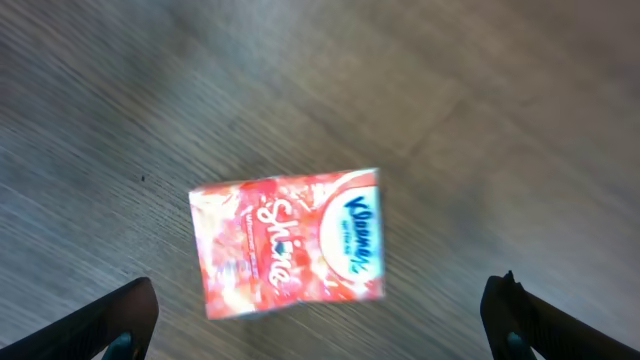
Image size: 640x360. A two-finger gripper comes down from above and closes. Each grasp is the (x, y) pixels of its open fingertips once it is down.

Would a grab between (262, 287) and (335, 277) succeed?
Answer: No

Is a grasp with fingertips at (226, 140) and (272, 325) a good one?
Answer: Yes

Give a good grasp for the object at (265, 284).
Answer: [[280, 149], [302, 307]]

